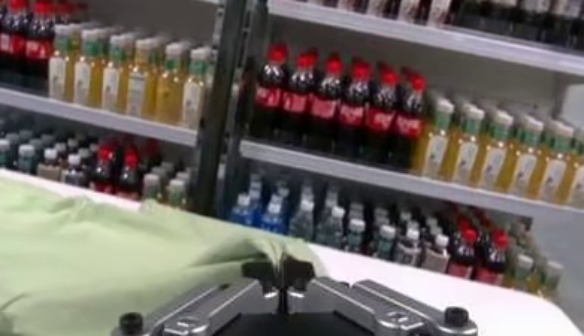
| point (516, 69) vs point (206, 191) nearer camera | point (206, 191) |
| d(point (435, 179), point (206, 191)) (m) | 0.57 |
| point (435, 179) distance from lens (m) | 1.25 |
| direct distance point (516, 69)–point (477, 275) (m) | 0.64 |
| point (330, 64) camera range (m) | 1.24 |
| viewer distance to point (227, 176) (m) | 1.21 |
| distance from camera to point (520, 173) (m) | 1.23 |
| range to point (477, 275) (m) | 1.27 |
